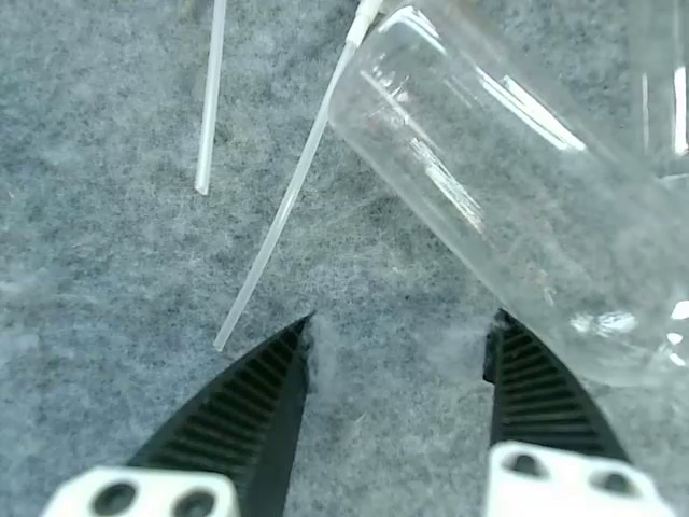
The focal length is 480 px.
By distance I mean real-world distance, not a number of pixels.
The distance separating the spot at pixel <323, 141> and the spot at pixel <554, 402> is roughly 3.5 inches.
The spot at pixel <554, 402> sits 3.5 inches from the camera.
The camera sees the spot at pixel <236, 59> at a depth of 5.5 inches.
